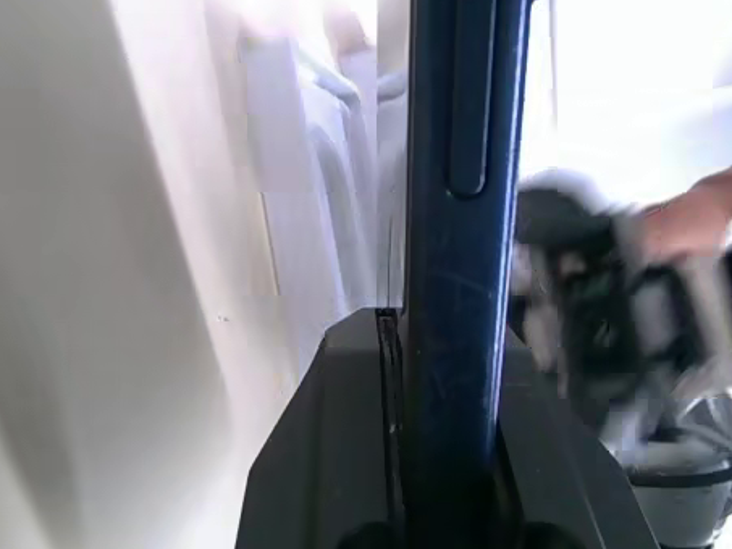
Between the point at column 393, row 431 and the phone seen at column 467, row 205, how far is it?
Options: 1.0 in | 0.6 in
1.0 in
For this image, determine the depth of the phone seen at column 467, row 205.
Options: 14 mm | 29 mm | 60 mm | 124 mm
60 mm
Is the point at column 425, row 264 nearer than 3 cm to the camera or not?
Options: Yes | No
No
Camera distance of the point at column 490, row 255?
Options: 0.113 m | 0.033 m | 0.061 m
0.061 m
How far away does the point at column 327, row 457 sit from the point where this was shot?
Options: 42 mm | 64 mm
64 mm
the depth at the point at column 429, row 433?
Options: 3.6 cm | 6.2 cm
6.2 cm
